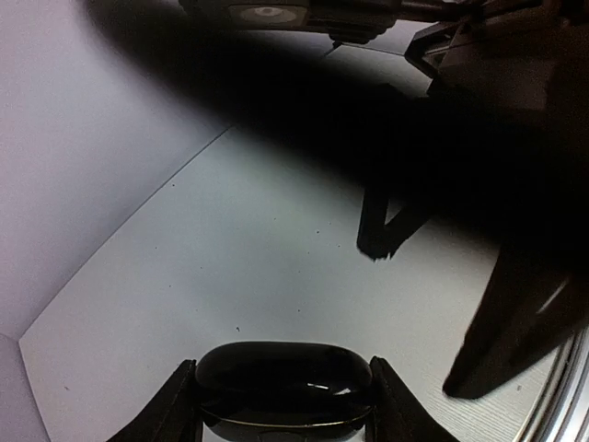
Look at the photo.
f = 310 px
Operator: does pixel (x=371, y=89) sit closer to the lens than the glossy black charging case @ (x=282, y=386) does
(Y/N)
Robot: N
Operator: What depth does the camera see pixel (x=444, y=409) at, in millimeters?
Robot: 264 mm
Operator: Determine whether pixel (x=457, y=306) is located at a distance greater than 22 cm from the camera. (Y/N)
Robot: Y
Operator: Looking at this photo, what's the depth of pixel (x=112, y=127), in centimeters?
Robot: 49 cm
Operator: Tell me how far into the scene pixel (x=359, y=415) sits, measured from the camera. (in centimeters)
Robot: 7 cm
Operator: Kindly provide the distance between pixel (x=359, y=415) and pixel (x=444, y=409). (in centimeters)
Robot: 30 cm
